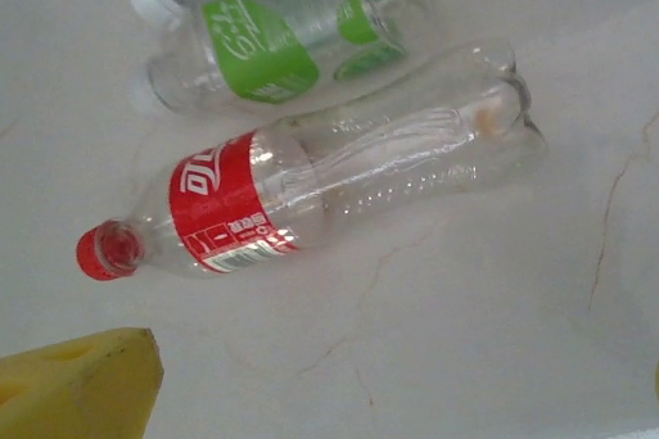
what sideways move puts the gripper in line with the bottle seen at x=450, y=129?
right: 1.7cm
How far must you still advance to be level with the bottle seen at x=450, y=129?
12.5cm
